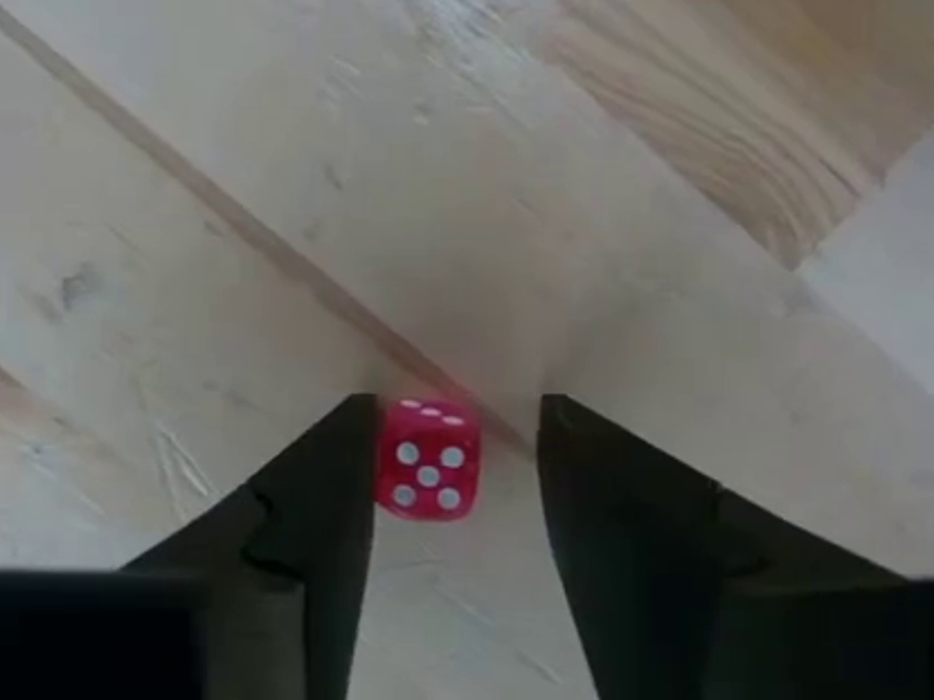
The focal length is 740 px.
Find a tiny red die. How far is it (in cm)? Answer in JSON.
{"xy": [430, 460], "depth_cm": 10.7}
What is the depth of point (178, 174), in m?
0.107
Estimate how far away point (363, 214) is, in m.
0.106
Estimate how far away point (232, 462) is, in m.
0.113
